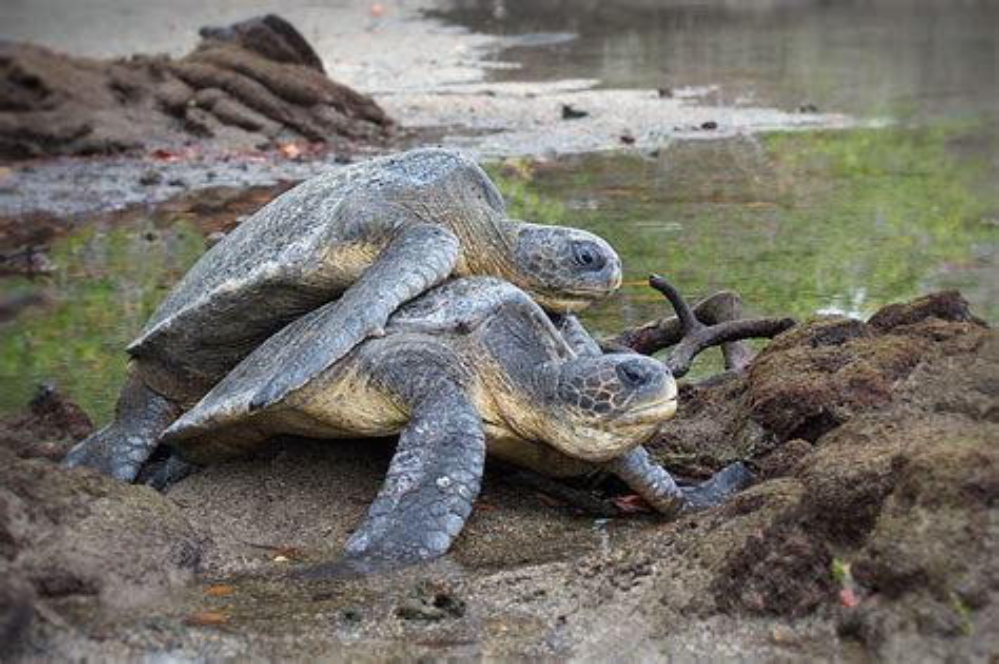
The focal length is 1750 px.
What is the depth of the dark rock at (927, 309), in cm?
500.0
